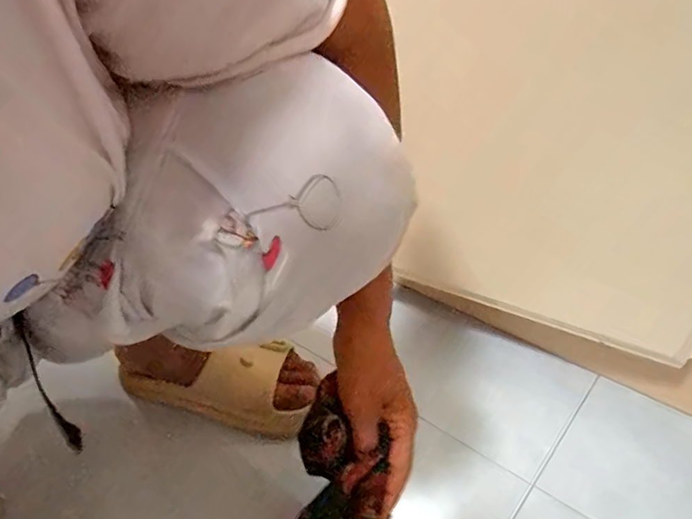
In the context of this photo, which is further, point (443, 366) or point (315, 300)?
point (443, 366)

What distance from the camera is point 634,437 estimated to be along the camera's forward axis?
599mm

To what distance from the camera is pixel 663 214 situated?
1.511 ft

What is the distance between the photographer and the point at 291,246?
25.9 centimetres

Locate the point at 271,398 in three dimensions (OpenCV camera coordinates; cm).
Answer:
(-8.3, 15.6, 56.7)

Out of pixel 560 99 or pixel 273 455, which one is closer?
pixel 560 99

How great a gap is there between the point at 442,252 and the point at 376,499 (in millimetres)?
326

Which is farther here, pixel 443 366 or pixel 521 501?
pixel 443 366

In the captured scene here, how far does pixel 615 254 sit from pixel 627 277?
0.088ft

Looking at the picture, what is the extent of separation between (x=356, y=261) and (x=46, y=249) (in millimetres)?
144

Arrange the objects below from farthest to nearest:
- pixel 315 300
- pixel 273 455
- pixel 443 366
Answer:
pixel 443 366
pixel 273 455
pixel 315 300

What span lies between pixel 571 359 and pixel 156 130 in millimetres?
581

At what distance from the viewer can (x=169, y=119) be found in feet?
0.792

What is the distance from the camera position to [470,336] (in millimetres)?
691

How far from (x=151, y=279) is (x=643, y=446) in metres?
0.593

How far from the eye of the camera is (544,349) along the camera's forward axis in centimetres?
66.7

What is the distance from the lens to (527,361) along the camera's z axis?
2.160ft

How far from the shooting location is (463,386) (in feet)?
2.121

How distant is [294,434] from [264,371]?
0.077 meters

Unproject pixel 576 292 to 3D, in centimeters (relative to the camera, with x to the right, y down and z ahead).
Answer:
(24.8, 3.8, 55.7)

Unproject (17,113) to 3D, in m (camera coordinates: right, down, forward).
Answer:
(-0.116, -0.051, 0.193)

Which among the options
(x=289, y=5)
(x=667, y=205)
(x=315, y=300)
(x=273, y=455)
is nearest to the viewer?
(x=289, y=5)

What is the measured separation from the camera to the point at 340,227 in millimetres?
262
